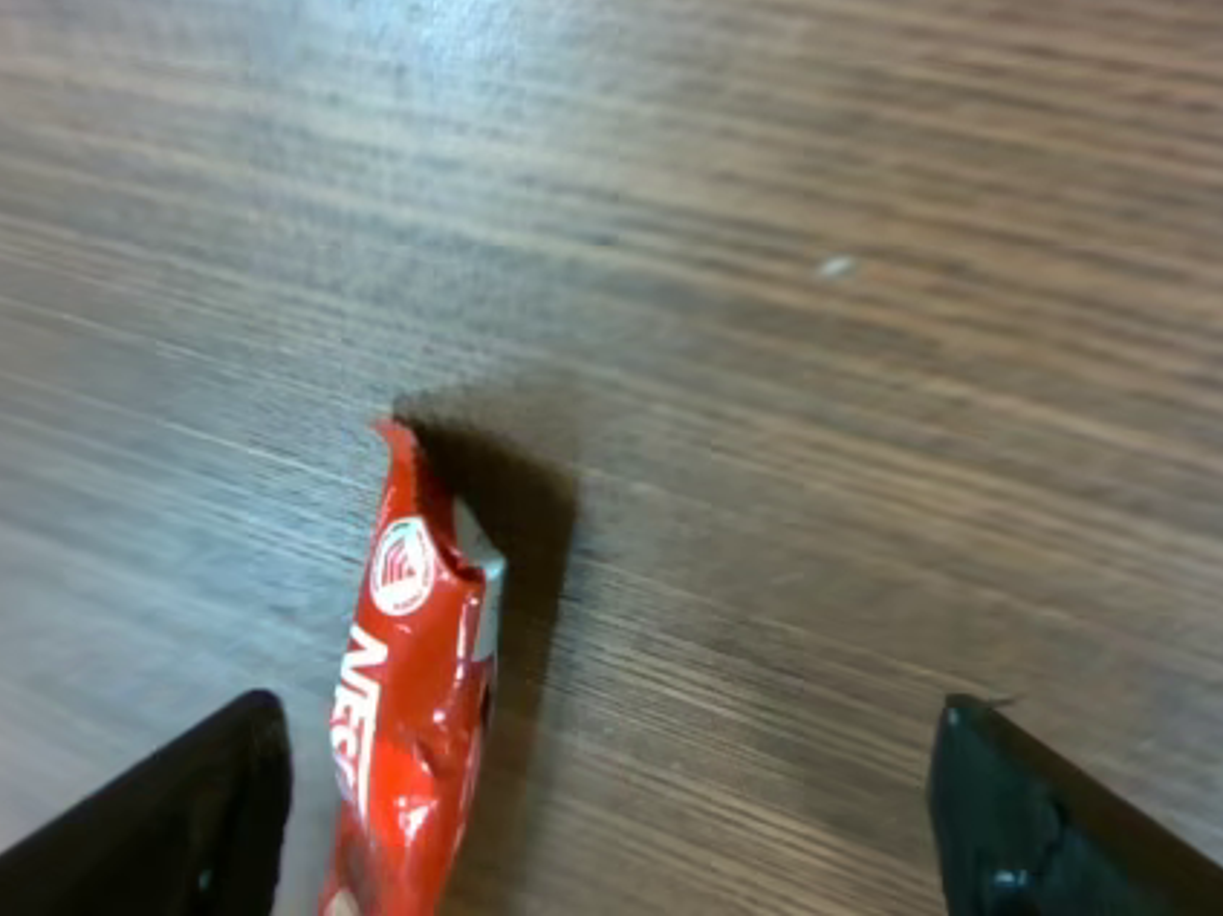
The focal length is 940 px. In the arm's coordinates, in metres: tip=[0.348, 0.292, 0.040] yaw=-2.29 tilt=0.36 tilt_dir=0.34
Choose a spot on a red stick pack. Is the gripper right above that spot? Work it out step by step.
Red stick pack: at (409, 715)
Going straight down, the gripper lands at: (713, 550)
Gap right in the picture ≈ -0.040 m
Gap up in the picture ≈ -0.023 m
Picture right, in the arm's axes = (cos(yaw), sin(yaw)) = (cos(-2.29), sin(-2.29)) = (-0.659, -0.752)
Picture up, in the arm's axes = (-sin(yaw), cos(yaw)) = (0.752, -0.659)
Move = gap right × picture right + gap up × picture up = -0.040 × (-0.659, -0.752) + (-0.023) × (0.752, -0.659) = (0.009, 0.045) m
Goal = tip + move = (0.348, 0.292) + (0.009, 0.045) = (0.357, 0.337) m
Length of the move = √(0.009² + 0.045²) = 0.046 m
Lined up (within 0.02 m)? 0.046 ≥ 0.02, so no
